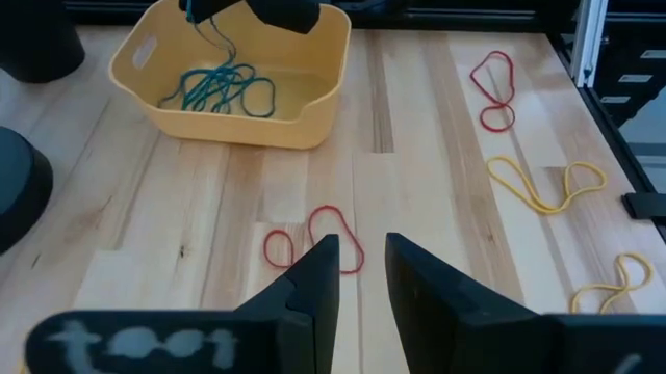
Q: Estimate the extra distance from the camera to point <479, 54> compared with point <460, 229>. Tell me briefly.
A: Roughly 5.4 in farther from the camera.
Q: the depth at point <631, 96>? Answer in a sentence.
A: That's 21.6 in.
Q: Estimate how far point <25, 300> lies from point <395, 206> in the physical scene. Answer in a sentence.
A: That's roughly 12.2 in.
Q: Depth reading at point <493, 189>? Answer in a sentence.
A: The depth is 12.8 in.
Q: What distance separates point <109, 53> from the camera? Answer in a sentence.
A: It's about 16.6 in away.
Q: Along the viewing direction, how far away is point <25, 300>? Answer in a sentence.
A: It's about 10.2 in away.
